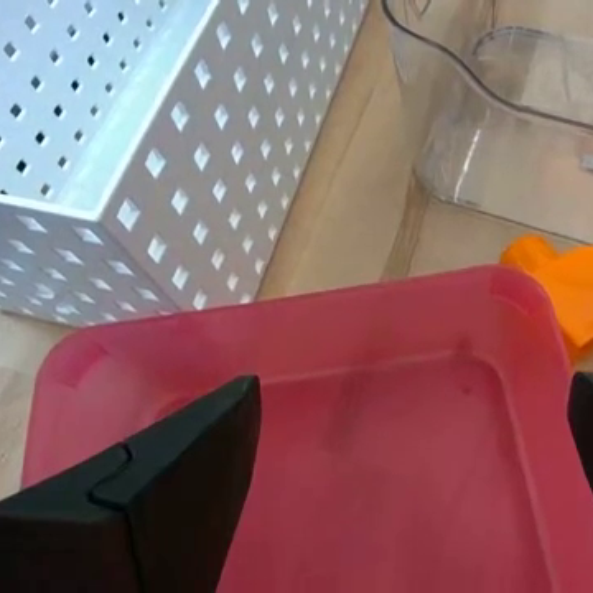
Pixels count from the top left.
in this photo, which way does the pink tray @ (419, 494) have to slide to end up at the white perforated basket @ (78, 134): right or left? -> left
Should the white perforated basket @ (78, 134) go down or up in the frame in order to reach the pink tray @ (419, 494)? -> down
